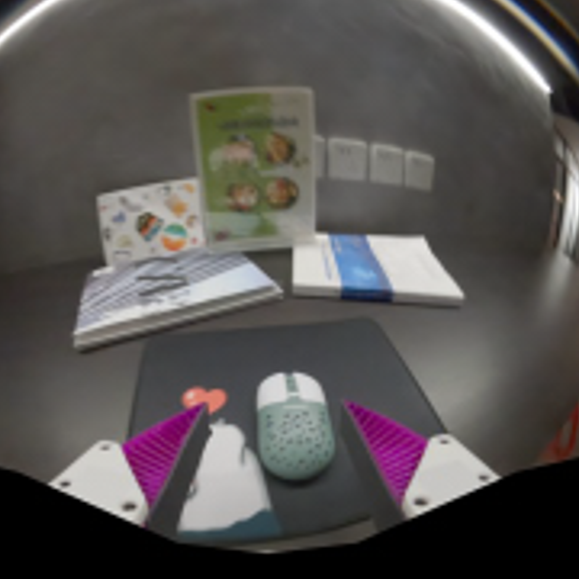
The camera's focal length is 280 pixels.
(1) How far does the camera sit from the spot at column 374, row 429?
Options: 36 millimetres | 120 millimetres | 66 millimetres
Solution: 120 millimetres
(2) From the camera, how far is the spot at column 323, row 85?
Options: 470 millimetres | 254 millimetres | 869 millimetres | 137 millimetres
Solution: 470 millimetres
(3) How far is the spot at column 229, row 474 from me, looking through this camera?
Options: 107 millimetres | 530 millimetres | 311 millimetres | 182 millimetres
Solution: 182 millimetres
